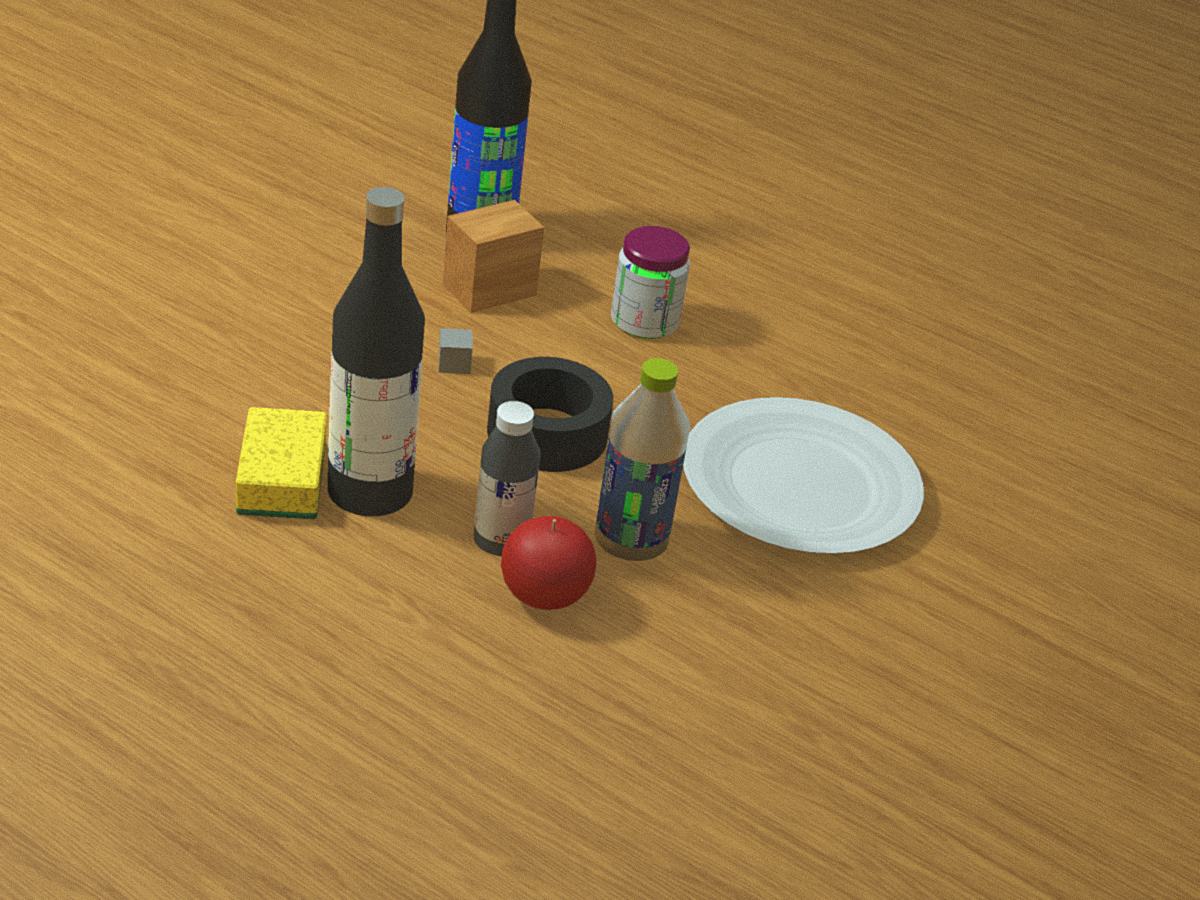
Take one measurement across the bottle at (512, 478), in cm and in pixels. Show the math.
Real size: about 4.9 cm
Edges: (479, 475), (536, 481)
Apparent size = sqrt((536 - 479)^2 + (481 - 475)^2) = 57 px
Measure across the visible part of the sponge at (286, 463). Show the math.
Real size: about 7.0 cm
Edges: (240, 460), (322, 466)
Apparent size = sqrt((322 - 240)^2 + (466 - 460)^2) = 82 px
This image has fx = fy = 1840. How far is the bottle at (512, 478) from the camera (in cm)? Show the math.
Depth = focal length * real size / apparent size = 1840 * 4.9 / 57 = 158.2 cm
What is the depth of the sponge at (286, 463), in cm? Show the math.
Depth = focal length * real size / apparent size = 1840 * 7.0 / 82 = 157.1 cm
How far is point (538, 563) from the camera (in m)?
1.50
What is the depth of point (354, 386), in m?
1.53
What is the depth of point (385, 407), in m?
1.54
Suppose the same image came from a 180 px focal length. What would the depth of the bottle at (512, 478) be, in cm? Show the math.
Depth = focal length * real size / apparent size = 180 * 4.9 / 57 = 15.5 cm
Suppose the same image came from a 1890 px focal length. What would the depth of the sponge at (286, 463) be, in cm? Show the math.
Depth = focal length * real size / apparent size = 1890 * 7.0 / 82 = 161.3 cm
